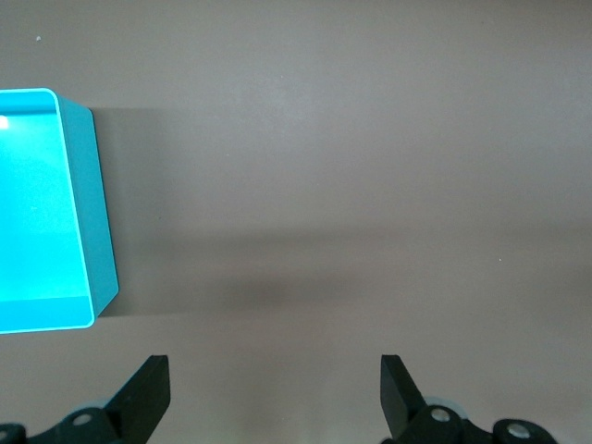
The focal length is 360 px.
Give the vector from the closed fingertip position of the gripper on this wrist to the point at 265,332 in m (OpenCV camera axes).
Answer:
(-0.048, 0.126, 0.469)

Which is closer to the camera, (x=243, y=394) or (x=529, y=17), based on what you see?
(x=529, y=17)

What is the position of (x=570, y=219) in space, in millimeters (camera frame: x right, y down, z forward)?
(473, -11, 619)

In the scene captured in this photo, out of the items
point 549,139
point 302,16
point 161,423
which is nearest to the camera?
point 302,16

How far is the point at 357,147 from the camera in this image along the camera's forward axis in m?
0.57

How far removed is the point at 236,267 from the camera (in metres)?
0.60

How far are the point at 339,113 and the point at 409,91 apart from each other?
0.11 meters

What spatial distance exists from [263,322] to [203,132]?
33.4 centimetres

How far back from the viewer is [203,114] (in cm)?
55.1

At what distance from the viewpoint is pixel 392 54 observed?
1.798 feet

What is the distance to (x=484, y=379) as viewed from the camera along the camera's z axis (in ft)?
2.22

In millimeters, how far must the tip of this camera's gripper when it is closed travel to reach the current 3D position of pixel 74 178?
438

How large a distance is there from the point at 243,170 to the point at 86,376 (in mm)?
463

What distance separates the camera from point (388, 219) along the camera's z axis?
60.2 centimetres

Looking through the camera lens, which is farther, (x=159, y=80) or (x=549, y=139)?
(x=549, y=139)

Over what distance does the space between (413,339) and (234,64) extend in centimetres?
55.8

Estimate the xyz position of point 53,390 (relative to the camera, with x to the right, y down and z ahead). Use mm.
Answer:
(-439, 295, 635)

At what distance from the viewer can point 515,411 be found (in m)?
0.70

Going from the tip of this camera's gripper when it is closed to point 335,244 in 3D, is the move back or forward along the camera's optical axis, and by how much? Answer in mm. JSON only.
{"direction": "forward", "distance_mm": 442}

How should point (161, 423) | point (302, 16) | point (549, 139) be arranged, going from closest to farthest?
point (302, 16)
point (549, 139)
point (161, 423)

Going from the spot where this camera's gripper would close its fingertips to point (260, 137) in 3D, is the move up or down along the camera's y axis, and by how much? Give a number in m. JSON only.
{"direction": "up", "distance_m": 0.202}

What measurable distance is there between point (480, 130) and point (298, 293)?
40.4 cm

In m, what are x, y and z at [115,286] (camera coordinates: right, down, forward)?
(-0.302, 0.099, 0.585)

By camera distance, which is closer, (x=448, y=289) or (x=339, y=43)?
(x=339, y=43)

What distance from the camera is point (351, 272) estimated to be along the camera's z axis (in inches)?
24.33

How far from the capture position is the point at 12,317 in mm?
540

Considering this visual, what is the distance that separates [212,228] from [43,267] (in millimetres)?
287
